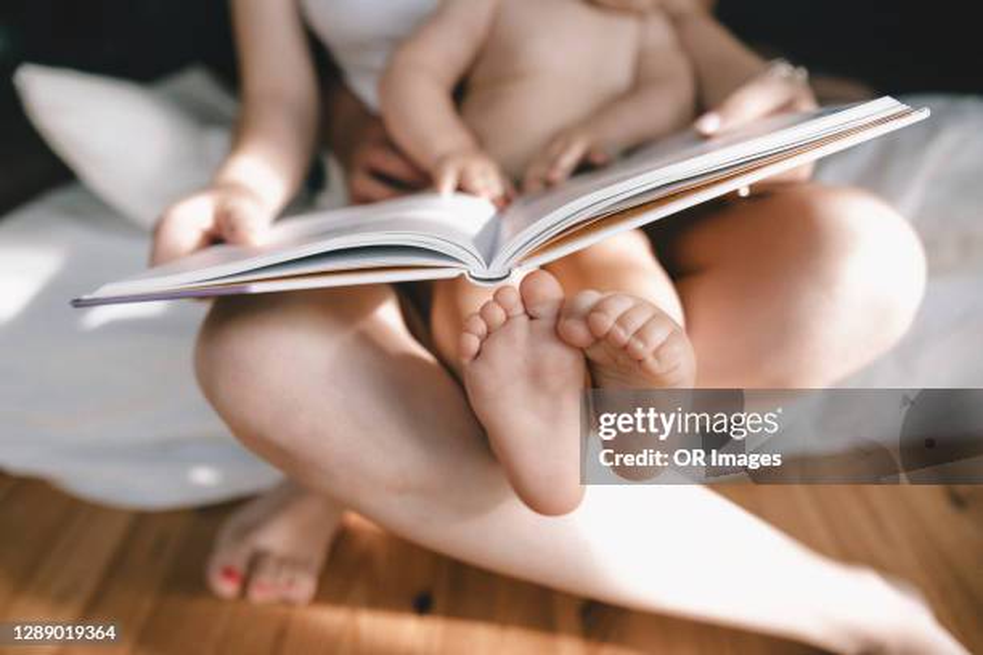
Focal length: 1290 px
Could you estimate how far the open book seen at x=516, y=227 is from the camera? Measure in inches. Roughly 29.2 inches.
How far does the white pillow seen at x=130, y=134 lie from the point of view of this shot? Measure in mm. Depth: 1084 millimeters.
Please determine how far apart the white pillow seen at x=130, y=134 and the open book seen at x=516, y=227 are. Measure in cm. Close to 47.9 centimeters.
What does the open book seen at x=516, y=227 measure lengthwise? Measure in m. About 0.471 meters.
